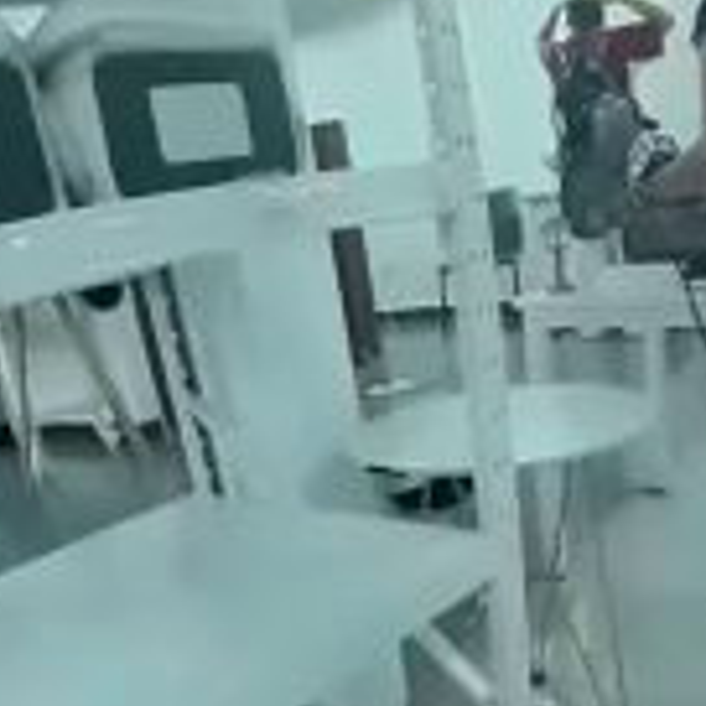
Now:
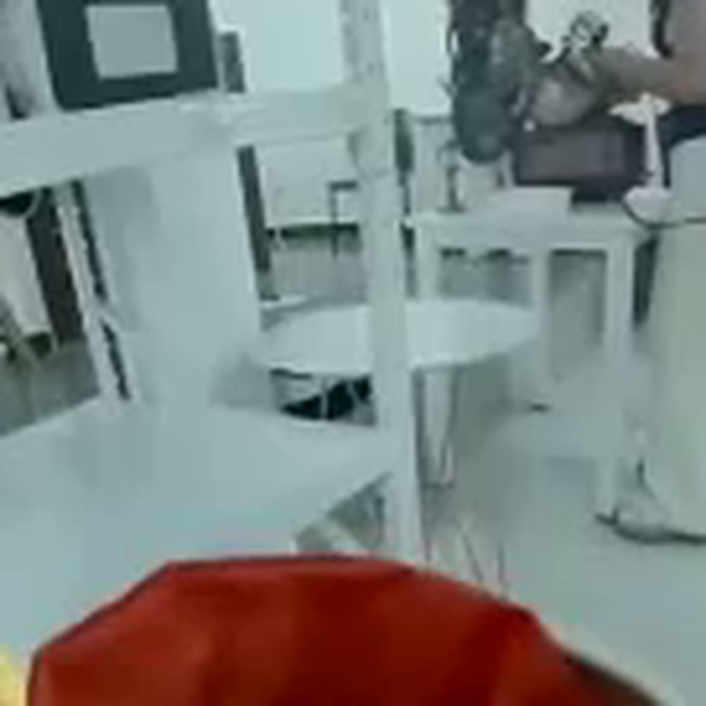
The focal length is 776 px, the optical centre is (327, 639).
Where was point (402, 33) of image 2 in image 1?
[500, 107]
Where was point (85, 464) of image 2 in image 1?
[177, 567]
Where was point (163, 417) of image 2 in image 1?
[257, 518]
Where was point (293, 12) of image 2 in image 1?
[388, 89]
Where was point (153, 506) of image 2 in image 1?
[246, 615]
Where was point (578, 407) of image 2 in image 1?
[699, 493]
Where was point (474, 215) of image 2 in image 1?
[584, 294]
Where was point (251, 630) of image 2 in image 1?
out of view
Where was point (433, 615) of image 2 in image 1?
out of view
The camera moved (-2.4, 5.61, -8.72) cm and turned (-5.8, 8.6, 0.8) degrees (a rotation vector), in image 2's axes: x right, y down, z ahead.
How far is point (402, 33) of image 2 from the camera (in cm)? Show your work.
Same point in image 1: (500, 107)
Lens distortion: too large to triangulate
Depth ~ 358.2 cm
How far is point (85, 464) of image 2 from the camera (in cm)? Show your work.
Same point in image 1: (177, 567)
Lens distortion: too large to triangulate
Depth ~ 104.2 cm
